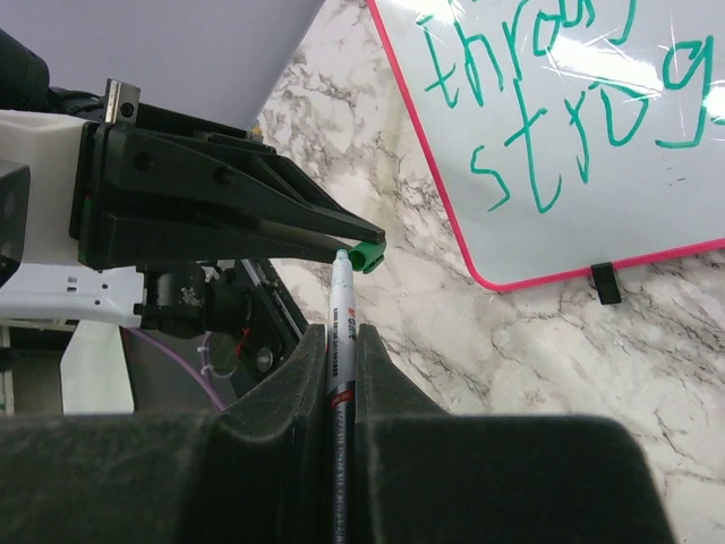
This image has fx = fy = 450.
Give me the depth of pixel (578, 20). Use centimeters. The depth is 26.5 centimeters.
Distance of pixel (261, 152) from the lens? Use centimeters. I'd estimate 23.6 centimeters.
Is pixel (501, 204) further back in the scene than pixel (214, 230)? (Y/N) Y
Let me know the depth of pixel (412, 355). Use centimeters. I'd say 42.5 centimeters.
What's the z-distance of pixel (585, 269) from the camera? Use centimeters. The depth is 31.2 centimeters.
